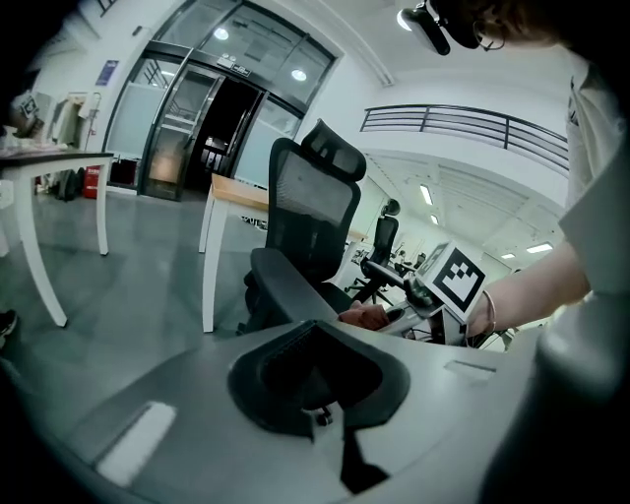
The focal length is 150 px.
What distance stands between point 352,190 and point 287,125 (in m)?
2.977

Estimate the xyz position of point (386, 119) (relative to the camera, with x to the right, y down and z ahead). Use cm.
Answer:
(155.6, -288.5, 249.2)

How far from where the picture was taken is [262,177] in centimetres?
275.7

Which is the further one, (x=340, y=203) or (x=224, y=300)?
(x=224, y=300)

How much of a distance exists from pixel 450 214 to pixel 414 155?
3121mm

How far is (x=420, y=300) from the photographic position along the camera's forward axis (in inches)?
6.21

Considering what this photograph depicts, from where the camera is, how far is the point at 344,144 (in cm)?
56.3

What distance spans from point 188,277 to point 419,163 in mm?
4103

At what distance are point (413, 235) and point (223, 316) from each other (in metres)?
6.647

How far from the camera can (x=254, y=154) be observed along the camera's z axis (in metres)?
2.437

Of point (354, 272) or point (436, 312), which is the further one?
point (354, 272)

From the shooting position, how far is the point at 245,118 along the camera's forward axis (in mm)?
2000

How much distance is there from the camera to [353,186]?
0.703m

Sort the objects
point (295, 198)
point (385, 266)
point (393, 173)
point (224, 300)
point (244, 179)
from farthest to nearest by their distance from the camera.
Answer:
point (393, 173), point (244, 179), point (385, 266), point (224, 300), point (295, 198)

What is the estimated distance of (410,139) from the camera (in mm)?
2044

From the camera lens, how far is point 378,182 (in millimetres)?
4179

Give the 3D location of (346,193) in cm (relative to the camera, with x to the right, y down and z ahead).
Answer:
(14.4, -27.0, 68.3)
